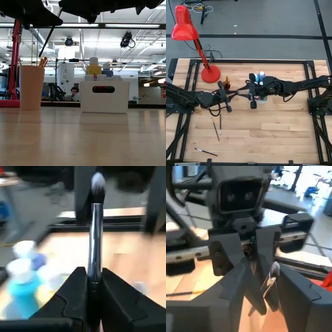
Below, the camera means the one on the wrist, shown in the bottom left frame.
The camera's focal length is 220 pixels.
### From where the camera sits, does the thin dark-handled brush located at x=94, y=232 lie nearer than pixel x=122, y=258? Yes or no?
Yes.

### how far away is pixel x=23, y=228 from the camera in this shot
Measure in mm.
3077 mm.

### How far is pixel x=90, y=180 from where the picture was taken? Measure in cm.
9.2 cm.

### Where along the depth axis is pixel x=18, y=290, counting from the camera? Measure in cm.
26.7 cm.

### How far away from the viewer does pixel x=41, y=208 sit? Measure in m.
3.709 m.

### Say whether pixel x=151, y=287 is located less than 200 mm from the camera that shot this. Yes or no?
No.

